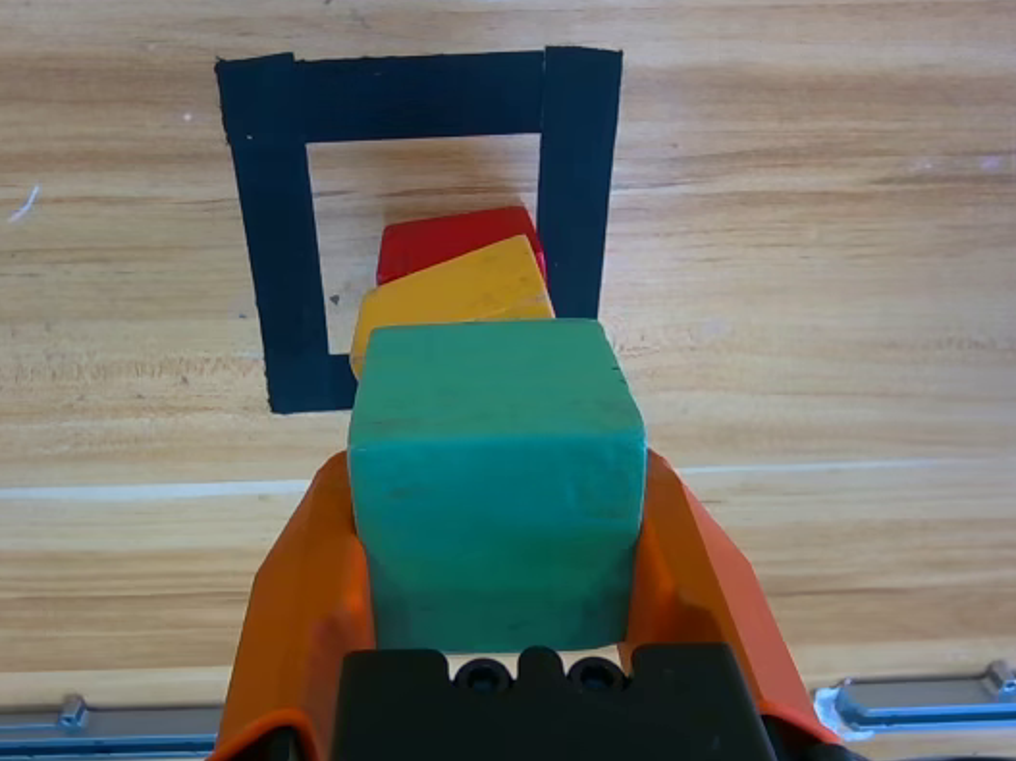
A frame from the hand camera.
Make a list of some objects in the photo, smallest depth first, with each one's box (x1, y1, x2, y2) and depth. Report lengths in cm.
1. yellow block: [349, 235, 555, 378]; 15.6 cm
2. red block: [376, 206, 546, 285]; 19.5 cm
3. black tape square: [216, 48, 621, 414]; 19.5 cm

